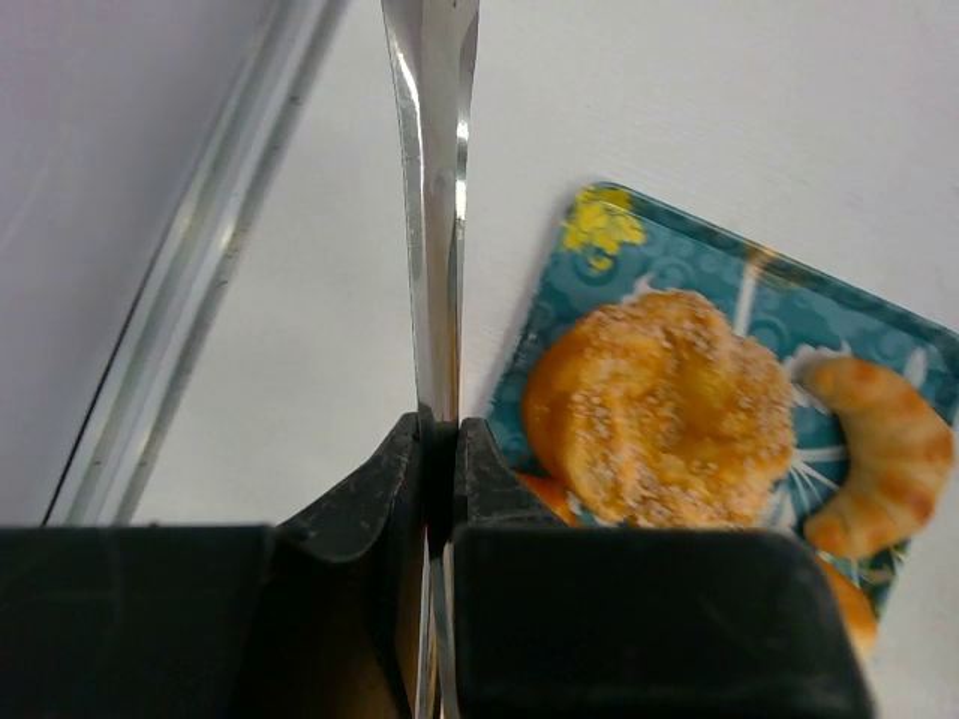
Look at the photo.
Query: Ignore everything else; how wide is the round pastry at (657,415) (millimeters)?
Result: 121 mm.
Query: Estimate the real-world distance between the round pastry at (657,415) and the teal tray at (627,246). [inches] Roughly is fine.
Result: 4 in.
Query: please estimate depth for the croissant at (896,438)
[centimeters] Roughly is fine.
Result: 32 cm.
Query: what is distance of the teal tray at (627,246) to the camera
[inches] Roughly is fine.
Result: 14 in.
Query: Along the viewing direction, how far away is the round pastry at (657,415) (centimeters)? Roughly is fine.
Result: 30 cm.
